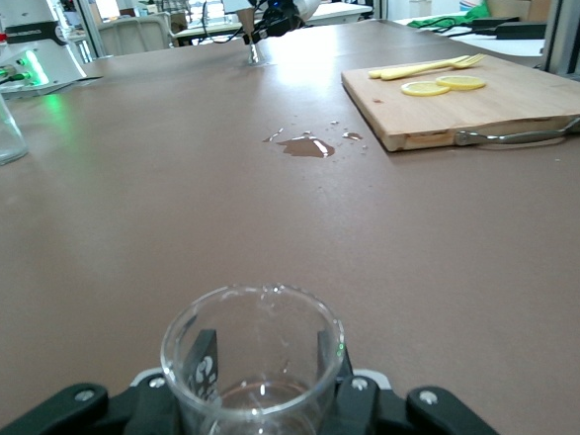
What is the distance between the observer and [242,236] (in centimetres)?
26.2

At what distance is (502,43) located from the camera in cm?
80.9

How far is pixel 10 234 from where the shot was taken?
0.31 m

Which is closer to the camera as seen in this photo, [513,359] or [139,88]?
[513,359]

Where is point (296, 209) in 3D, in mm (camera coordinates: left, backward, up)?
(-5, -285, 6)

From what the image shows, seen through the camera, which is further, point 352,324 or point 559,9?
point 559,9

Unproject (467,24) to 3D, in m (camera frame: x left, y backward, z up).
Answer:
(-0.493, -1.036, 0.536)

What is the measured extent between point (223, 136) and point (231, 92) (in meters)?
0.25

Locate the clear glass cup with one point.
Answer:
(255, 369)

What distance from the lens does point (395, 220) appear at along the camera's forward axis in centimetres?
25.4

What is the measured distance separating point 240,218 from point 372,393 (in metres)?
0.19

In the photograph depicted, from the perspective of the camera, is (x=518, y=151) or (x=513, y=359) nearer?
(x=513, y=359)

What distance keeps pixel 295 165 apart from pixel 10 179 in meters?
0.32

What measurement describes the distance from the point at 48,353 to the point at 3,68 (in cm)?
101.4

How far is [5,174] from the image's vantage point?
44.0 centimetres

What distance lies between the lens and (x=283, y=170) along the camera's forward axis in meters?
0.35

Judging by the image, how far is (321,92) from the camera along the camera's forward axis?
1.945 feet

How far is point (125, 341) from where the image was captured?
0.19 meters
